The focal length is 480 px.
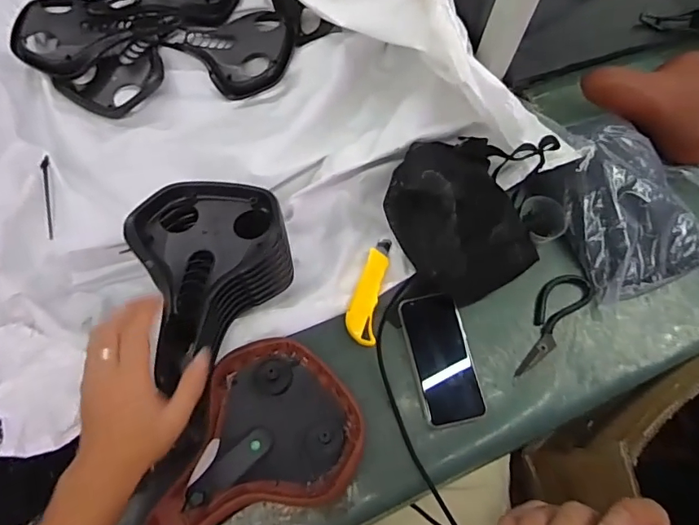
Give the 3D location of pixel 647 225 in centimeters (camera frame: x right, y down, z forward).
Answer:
(41.3, -5.1, 66.7)

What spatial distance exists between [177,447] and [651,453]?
97.9 cm

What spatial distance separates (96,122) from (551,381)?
72.6 cm

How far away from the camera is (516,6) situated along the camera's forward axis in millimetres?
677

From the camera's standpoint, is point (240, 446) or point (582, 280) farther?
point (582, 280)

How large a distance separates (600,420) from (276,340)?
1.496ft

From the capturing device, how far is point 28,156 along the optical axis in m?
0.636

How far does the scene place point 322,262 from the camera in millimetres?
650

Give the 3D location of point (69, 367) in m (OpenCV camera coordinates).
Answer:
(-0.302, 0.113, 0.518)

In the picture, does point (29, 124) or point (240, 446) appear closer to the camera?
point (240, 446)

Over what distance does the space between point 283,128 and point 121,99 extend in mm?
252

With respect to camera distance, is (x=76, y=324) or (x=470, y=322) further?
(x=470, y=322)

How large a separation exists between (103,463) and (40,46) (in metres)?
0.635

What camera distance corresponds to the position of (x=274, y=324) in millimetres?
595

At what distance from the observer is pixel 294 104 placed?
27.85 inches

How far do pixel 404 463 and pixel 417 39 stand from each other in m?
0.531

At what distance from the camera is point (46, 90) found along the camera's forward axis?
707mm

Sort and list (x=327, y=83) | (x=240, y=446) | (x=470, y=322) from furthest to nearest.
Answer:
(x=327, y=83), (x=470, y=322), (x=240, y=446)

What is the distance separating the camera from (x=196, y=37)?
0.738 m

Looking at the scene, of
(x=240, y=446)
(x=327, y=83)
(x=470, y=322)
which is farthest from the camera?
(x=327, y=83)

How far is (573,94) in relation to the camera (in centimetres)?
77.8

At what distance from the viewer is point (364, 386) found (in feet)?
1.987

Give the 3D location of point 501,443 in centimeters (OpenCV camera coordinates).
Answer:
(18.5, 22.1, 58.5)
